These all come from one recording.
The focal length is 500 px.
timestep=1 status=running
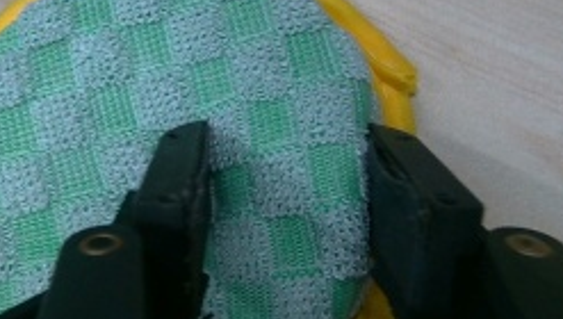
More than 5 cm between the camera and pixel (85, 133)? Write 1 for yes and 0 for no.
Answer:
1
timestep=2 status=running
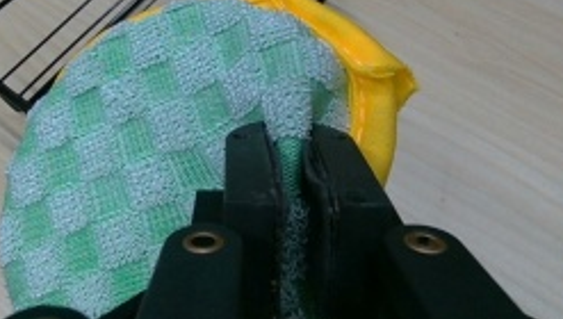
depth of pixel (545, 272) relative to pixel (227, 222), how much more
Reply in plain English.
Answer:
Just about 18 cm.
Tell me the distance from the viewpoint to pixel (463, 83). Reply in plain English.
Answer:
The depth is 30 cm.
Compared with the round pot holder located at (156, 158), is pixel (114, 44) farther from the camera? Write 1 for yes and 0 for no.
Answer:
1
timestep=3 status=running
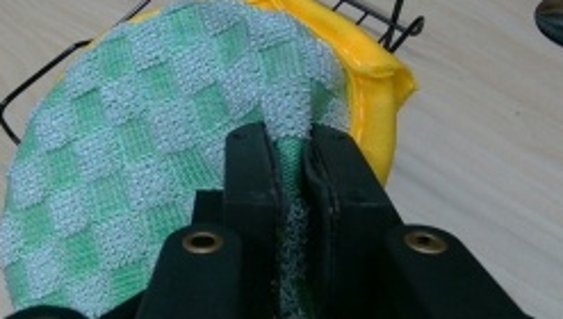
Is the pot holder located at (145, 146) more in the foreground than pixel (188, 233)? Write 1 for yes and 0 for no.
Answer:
0
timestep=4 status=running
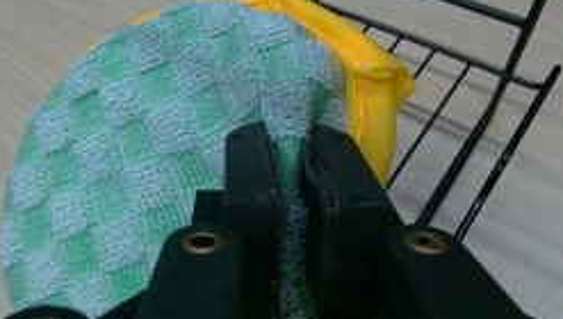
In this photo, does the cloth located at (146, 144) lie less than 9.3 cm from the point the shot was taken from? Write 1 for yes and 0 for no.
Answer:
0
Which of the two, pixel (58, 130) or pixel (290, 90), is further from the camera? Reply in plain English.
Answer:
pixel (58, 130)
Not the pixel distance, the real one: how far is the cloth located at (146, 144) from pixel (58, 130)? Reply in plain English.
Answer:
It comes to 3 cm.
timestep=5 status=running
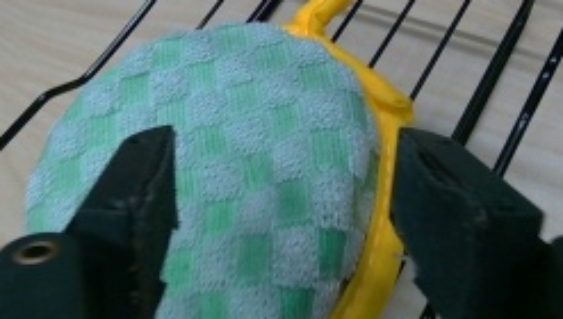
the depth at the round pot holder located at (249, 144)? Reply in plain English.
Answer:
Its depth is about 13 cm.
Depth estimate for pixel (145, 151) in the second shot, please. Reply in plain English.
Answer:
12 cm, roughly.
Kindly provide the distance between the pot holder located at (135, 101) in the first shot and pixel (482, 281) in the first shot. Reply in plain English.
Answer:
7 cm or so.
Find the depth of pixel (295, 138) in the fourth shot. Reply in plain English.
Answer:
About 11 cm from the camera.
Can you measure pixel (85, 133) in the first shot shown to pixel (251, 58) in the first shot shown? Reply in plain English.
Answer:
~4 cm
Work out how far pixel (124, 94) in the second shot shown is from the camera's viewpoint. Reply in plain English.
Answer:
It's about 13 cm away.
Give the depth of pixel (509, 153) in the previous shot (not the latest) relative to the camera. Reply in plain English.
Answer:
Depth: 19 cm.
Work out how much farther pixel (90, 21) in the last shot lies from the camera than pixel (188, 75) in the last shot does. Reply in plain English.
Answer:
11 cm.
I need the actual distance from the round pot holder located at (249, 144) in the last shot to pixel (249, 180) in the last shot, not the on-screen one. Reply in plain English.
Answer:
That's roughly 1 cm.
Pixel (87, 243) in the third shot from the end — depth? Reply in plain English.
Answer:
About 12 cm from the camera.
